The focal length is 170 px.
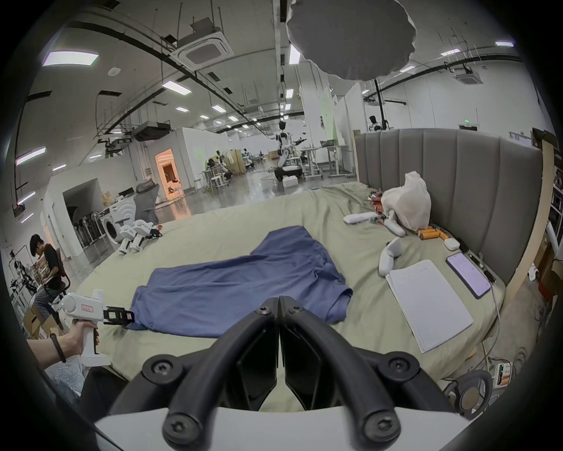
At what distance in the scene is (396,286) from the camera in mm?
306

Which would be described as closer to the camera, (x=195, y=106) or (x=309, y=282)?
(x=309, y=282)

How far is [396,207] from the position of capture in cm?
49.2

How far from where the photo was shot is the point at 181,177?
6320 millimetres

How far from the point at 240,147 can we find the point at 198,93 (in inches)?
127.83

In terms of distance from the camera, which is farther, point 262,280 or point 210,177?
point 210,177

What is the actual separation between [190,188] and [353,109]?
264.13 inches

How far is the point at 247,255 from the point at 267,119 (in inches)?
303.88

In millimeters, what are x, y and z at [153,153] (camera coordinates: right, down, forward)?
(-5915, -3330, 5745)

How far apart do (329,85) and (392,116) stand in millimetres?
4489

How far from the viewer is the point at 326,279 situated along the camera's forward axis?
1.225 ft

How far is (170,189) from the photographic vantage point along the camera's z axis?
20.441 feet

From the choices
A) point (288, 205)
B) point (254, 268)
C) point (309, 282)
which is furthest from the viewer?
point (288, 205)

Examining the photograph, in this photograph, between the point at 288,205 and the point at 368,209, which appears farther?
the point at 288,205

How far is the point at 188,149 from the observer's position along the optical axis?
5.89 metres

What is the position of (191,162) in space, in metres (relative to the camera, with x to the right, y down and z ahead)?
(-3.835, -2.681, 6.082)

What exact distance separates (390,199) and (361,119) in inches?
98.17

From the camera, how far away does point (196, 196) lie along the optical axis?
5344 millimetres

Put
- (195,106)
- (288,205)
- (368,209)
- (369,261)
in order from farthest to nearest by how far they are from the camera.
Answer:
1. (195,106)
2. (288,205)
3. (368,209)
4. (369,261)

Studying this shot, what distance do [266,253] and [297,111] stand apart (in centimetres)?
789.9

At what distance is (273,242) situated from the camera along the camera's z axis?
55.9 centimetres

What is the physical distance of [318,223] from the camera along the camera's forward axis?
2.221ft

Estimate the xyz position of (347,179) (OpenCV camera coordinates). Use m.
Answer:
(1.397, -0.998, 3.315)
